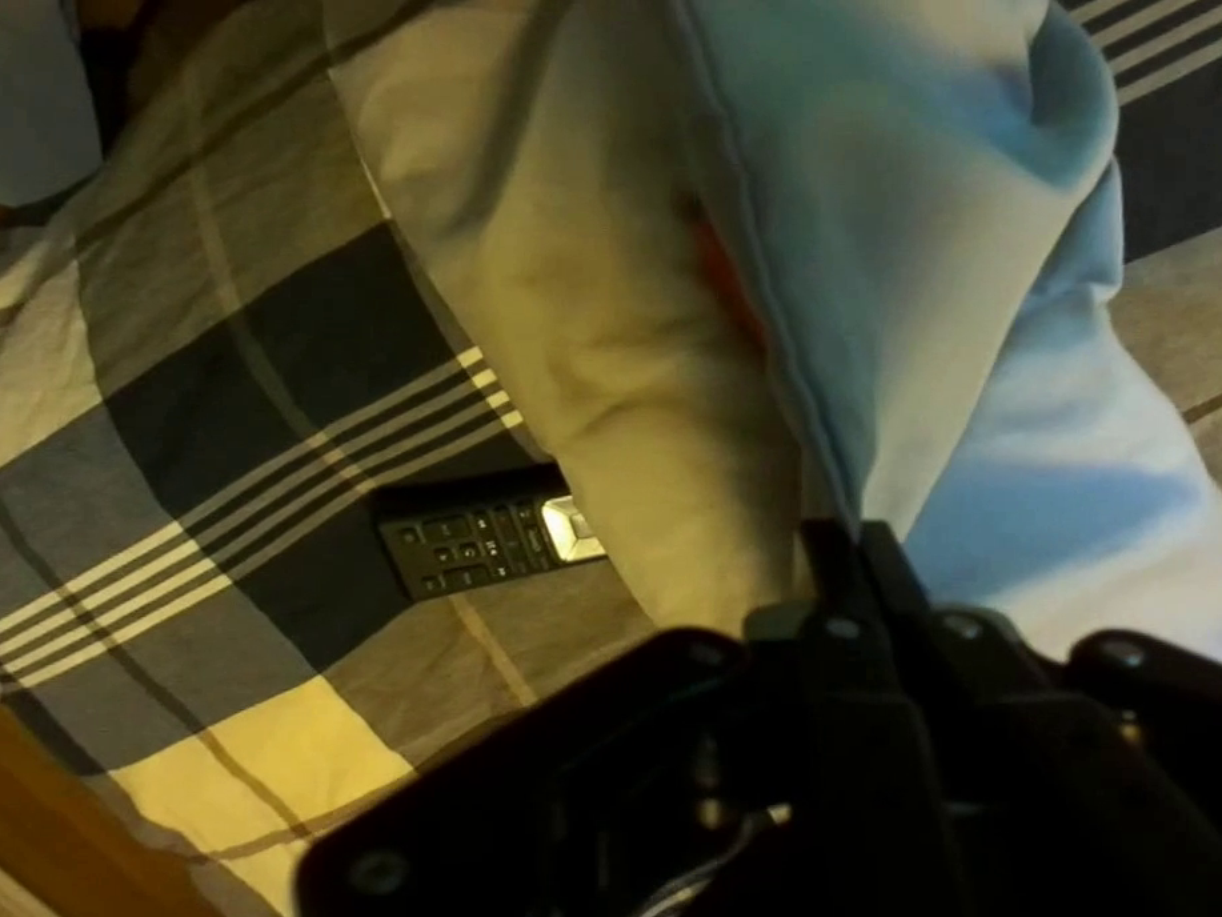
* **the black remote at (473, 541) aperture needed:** 4.9 centimetres
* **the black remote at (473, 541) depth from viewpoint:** 42.3 centimetres
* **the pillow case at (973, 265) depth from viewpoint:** 17.8 centimetres
